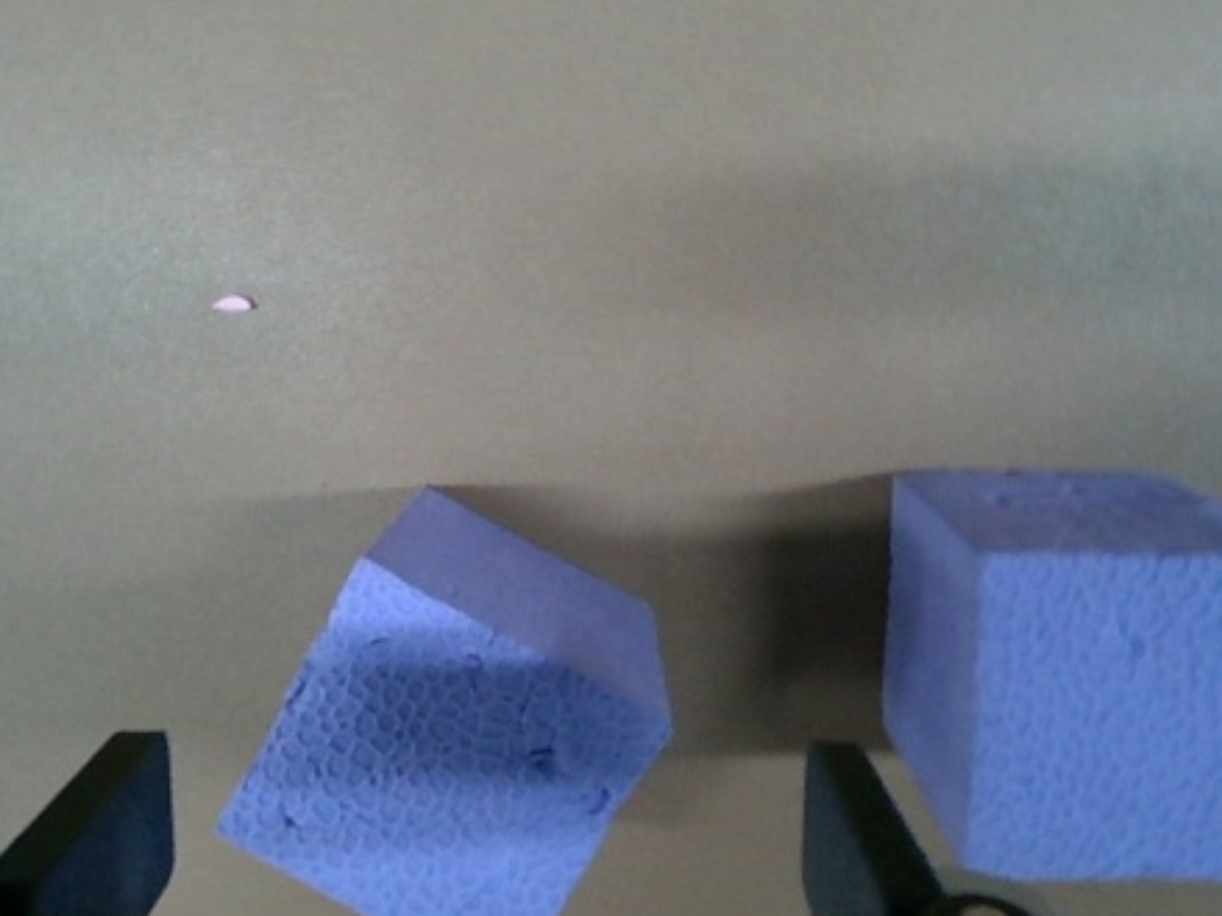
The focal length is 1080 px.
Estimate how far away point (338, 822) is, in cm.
18.9
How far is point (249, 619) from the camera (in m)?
0.250
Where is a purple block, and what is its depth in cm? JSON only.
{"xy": [1109, 666], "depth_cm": 17.9}
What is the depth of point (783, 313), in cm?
23.5
